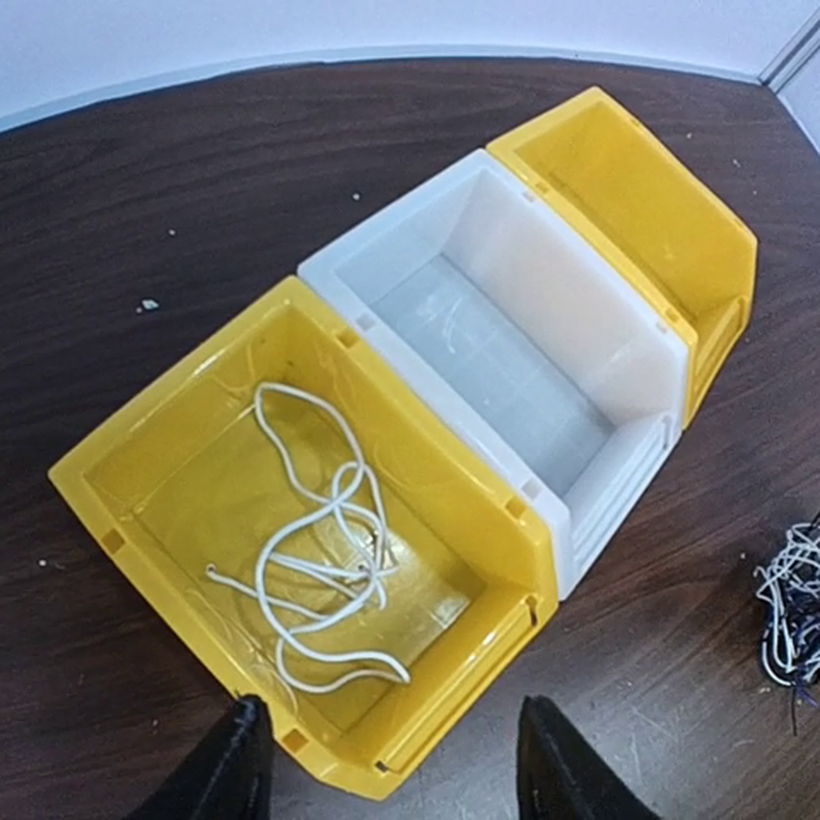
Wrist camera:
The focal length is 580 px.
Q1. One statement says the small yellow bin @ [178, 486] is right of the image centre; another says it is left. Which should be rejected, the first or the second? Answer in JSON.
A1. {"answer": "the first"}

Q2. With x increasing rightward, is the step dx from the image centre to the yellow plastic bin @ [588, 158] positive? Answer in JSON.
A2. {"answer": "yes"}

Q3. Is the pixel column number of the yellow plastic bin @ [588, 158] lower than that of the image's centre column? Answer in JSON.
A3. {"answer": "no"}

